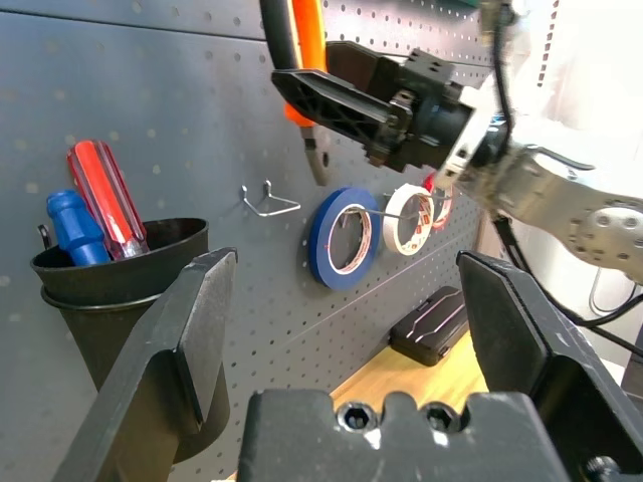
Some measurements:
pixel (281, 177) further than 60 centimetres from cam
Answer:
No.
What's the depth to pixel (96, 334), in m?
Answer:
0.180 metres.
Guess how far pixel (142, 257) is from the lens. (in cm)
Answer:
16.8 centimetres.
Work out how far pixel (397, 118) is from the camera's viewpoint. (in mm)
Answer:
224 millimetres.
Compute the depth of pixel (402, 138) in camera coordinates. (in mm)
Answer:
236 millimetres.
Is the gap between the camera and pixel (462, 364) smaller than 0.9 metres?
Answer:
Yes.
